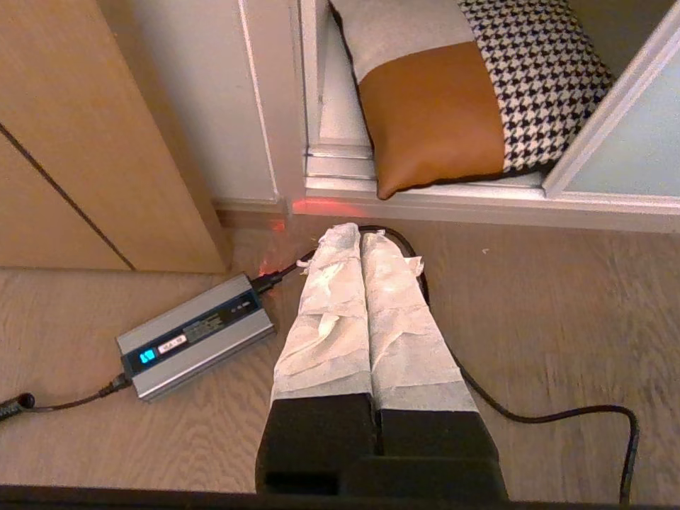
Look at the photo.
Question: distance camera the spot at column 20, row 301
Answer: Roughly 758 mm

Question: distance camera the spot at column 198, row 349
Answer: Roughly 679 mm

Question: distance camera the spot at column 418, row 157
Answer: Roughly 688 mm

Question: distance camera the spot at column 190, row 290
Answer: Roughly 776 mm

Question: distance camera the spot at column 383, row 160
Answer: Roughly 701 mm

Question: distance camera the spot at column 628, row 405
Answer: Roughly 721 mm

